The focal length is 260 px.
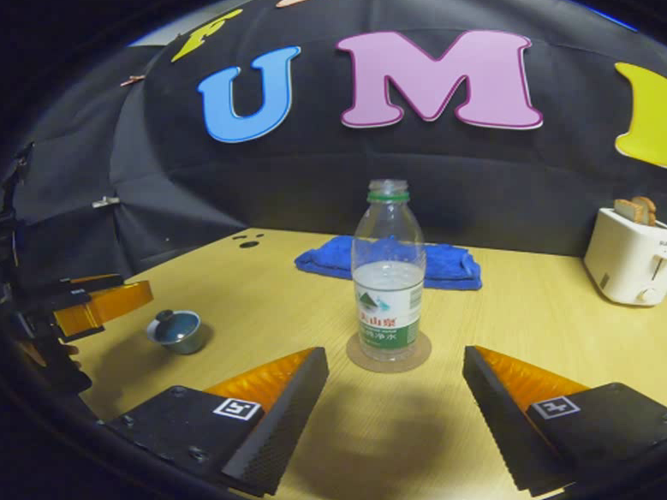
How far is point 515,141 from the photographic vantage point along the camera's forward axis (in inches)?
13.76

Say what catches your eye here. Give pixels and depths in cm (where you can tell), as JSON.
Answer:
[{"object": "half-full water bottle", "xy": [387, 282]}, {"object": "tabletop", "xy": [574, 341], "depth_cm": 19.2}, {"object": "teacup", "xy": [177, 331]}]

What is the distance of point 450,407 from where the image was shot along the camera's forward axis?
17.0cm

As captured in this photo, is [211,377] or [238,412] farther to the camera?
[211,377]

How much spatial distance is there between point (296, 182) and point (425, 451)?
0.64 m

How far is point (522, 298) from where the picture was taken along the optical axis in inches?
12.20

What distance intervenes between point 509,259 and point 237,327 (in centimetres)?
52.2

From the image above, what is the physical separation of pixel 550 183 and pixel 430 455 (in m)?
0.54

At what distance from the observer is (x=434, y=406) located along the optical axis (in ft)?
0.58

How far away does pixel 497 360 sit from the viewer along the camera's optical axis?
4.07 inches

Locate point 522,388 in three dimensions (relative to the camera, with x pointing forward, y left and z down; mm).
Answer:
(71, -76, 67)

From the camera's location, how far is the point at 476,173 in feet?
1.41

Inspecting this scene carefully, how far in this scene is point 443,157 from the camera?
0.44m

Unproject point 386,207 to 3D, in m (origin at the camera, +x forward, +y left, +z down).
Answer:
(0.199, -0.040, -0.038)

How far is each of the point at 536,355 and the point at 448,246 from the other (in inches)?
12.96

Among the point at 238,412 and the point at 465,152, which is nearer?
the point at 238,412

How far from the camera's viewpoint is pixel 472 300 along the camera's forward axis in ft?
1.10
